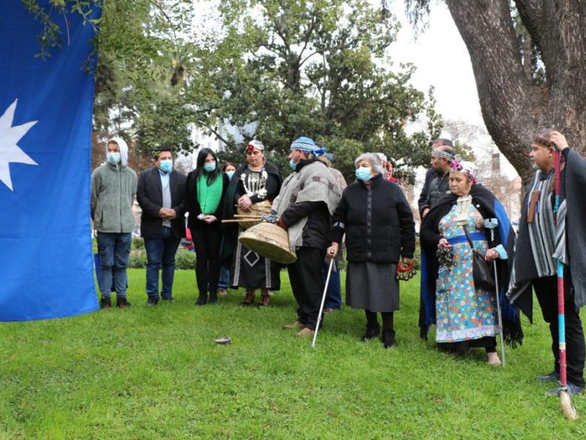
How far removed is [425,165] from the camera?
25782mm

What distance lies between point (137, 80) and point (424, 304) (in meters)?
3.78

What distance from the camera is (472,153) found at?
2961 centimetres

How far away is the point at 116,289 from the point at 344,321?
3.18m

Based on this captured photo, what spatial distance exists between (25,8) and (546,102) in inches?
340

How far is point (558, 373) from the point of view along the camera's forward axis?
4.64 metres

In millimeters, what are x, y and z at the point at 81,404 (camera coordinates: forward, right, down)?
(4014, -1581, 1377)

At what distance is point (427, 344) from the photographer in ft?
19.0

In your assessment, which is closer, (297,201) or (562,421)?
(562,421)

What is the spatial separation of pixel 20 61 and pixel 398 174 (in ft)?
75.9

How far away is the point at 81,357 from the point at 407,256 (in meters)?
3.45

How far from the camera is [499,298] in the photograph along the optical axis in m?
5.23

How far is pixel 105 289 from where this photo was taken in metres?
7.29

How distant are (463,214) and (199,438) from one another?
3.27 meters

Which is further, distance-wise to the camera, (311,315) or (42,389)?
(311,315)

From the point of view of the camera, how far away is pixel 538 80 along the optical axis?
1683 cm

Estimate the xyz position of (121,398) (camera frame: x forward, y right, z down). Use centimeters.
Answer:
(412, -132, 137)

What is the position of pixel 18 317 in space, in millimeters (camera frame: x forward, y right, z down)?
(3867, -1975, 697)

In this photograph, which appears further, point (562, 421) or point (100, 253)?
point (100, 253)

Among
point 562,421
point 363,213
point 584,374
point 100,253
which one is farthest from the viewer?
point 100,253

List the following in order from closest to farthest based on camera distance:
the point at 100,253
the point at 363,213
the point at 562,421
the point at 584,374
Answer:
the point at 562,421
the point at 584,374
the point at 363,213
the point at 100,253

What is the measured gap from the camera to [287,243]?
6.05 metres

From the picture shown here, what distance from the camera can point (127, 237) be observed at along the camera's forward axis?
24.3ft
